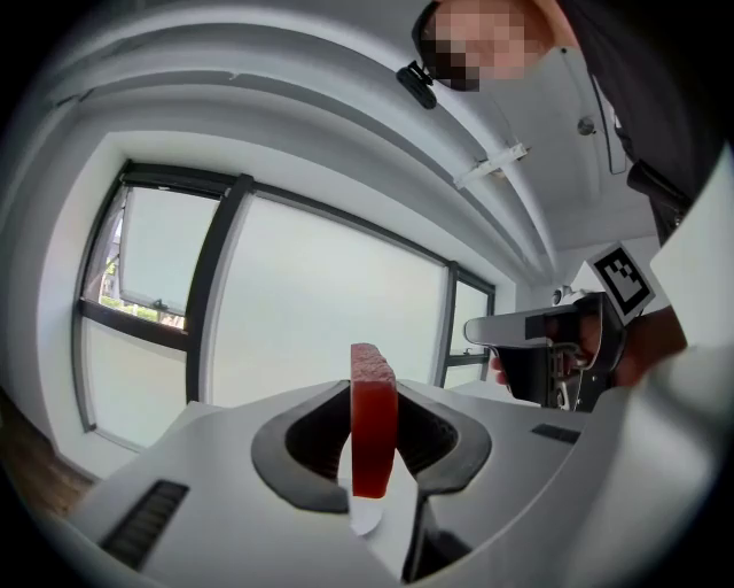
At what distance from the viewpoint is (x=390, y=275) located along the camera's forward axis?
3.976 feet

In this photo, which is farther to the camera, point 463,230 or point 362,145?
point 463,230

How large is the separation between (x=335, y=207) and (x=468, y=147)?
2.620 ft

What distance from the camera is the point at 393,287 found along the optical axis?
122.2cm

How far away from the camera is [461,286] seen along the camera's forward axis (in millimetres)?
1542

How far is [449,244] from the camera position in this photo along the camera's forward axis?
1.151 m

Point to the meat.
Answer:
(374,420)

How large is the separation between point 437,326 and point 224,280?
1.536 m

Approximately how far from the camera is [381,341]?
1.155 meters

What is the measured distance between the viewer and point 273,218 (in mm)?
857

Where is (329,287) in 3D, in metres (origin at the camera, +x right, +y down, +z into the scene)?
(-0.217, -0.045, 1.001)

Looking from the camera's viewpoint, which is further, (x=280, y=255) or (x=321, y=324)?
(x=321, y=324)

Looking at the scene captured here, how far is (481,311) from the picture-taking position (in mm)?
1725

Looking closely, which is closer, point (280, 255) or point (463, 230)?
point (280, 255)

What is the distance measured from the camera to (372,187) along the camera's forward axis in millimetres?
757

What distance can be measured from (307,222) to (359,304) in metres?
0.595

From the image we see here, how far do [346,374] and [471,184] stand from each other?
4.465 feet

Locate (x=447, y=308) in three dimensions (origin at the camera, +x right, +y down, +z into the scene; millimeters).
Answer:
(689, 110, 1392)
